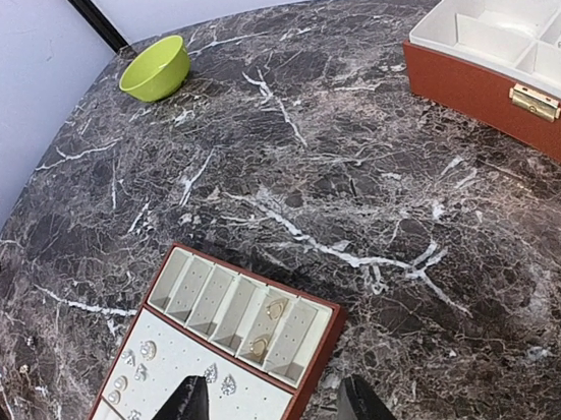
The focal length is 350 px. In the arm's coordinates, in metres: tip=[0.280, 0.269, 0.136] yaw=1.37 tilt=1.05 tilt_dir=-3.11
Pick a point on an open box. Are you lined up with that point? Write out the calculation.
Open box: pixel (485, 87)
Going straight down, the gripper lands at: (353, 398)
Offset right in the picture ≈ 0.135 m
Offset up in the picture ≈ 0.185 m
Picture right, in the arm's axes = (cos(yaw), sin(yaw)) = (cos(1.37), sin(1.37)) = (0.199, 0.980)
Picture up, in the arm's axes = (-sin(yaw), cos(yaw)) = (-0.980, 0.199)
Move = offset right * picture right + offset up * picture up = 0.135 * (0.199, 0.980) + 0.185 * (-0.980, 0.199) = (-0.154, 0.169) m
Target = tip + move = (0.280, 0.269) + (-0.154, 0.169) = (0.126, 0.438) m
Length of the move = sqrt((-0.154)^2 + 0.169^2) = 0.229 m
Lined up (within 0.02 m)? 0.229 >= 0.02, so no
